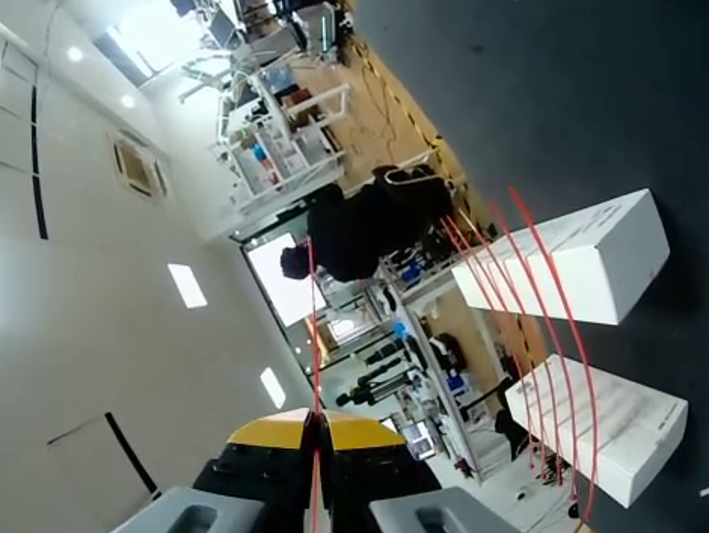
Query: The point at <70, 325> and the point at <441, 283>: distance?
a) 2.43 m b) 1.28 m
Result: a) 2.43 m
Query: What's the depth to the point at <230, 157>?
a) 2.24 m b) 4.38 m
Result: b) 4.38 m
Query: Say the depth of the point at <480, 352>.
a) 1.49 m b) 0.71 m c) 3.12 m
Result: c) 3.12 m
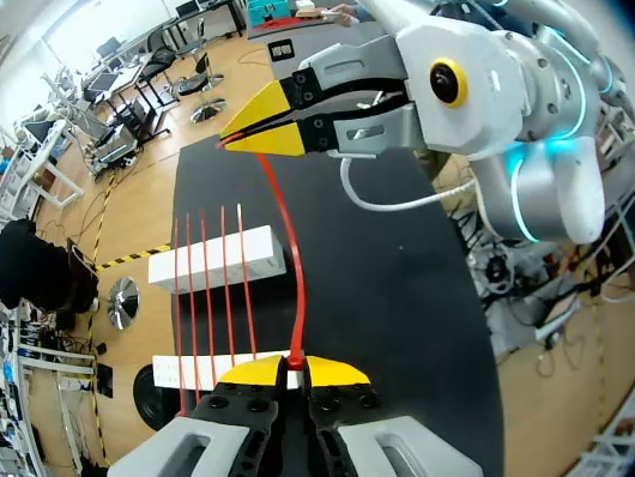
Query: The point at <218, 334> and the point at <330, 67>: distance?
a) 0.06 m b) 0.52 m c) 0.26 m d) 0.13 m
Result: b) 0.52 m
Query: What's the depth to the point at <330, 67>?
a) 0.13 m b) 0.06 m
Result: a) 0.13 m
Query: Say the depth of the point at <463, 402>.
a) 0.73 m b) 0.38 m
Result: b) 0.38 m
